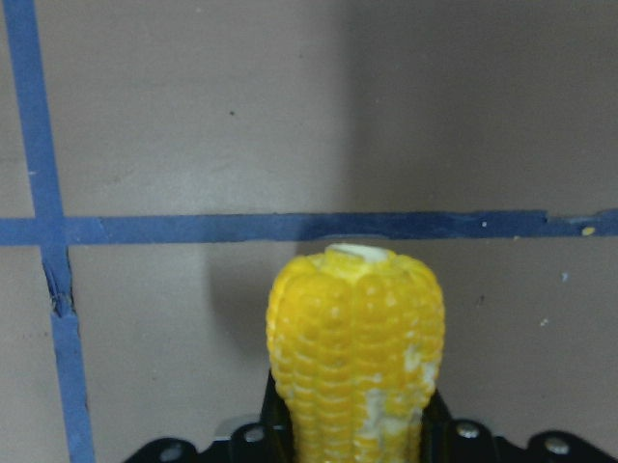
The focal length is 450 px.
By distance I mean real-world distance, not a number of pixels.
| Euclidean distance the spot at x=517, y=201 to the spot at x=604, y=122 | 3.9 centimeters |
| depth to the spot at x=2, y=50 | 14.3 centimeters |
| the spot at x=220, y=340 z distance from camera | 16.8 centimeters |
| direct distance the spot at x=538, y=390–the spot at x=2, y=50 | 22.7 centimeters |
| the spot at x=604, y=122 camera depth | 15.4 centimeters |
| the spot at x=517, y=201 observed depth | 15.9 centimeters |
